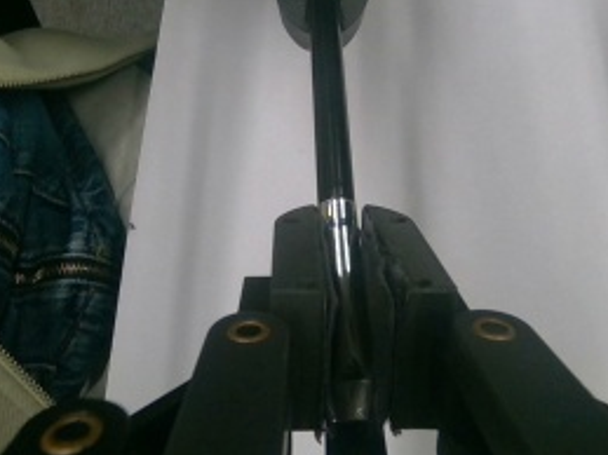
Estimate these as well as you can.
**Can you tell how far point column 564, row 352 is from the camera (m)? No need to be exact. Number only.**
0.21

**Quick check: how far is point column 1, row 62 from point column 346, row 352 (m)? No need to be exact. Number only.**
0.28

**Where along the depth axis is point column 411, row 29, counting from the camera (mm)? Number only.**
253

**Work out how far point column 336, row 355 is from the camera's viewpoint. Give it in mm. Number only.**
83

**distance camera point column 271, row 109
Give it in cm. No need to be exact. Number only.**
24

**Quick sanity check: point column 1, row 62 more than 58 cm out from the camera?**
No

